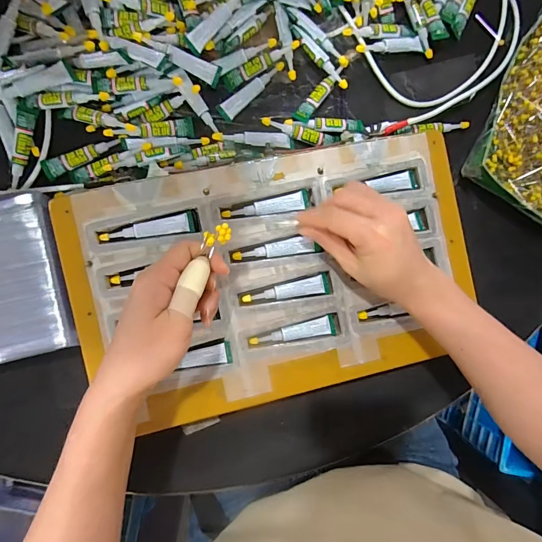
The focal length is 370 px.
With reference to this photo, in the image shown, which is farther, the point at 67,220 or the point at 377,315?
the point at 377,315

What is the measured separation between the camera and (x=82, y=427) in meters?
0.25

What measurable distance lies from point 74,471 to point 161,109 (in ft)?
1.04

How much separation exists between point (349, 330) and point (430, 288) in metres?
0.09

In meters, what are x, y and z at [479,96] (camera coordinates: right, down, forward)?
(0.236, -0.197, 0.416)

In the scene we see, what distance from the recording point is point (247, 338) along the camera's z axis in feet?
1.14

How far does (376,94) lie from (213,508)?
520 millimetres

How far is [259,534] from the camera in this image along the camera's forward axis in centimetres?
30.0

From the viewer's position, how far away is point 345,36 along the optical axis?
396mm

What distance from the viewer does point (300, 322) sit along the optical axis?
35.6cm

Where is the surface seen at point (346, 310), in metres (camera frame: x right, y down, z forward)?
(0.074, 0.039, 0.360)

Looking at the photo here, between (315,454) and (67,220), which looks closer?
(67,220)

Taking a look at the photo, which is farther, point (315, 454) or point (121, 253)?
point (315, 454)

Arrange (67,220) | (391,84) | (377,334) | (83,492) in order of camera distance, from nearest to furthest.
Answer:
(83,492), (67,220), (377,334), (391,84)

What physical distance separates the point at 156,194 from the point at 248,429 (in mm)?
247

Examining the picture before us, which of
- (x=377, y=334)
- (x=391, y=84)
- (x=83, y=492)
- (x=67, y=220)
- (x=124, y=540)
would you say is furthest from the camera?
(x=124, y=540)

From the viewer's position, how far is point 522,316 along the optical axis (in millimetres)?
431

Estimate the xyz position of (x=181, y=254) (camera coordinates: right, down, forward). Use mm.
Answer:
(-67, -12, 276)

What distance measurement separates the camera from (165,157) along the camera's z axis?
0.36 metres

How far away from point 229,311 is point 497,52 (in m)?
0.42

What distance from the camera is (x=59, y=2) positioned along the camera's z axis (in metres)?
0.34

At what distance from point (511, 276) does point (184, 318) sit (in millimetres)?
384

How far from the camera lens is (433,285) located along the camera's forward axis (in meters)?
0.31
